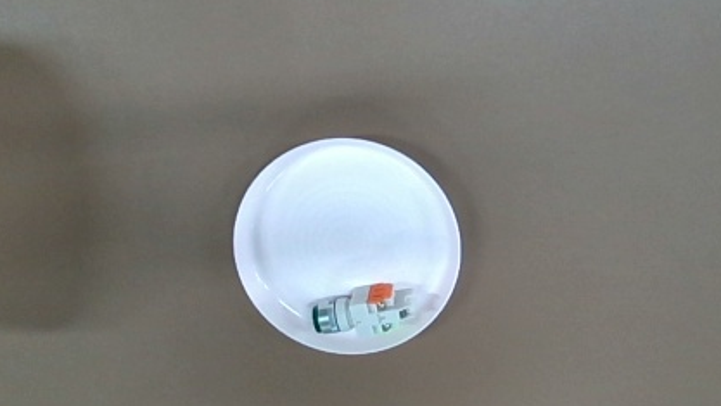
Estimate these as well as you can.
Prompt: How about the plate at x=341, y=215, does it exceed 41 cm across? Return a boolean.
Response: False

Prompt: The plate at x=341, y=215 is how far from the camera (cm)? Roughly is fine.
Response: Its depth is about 55 cm.

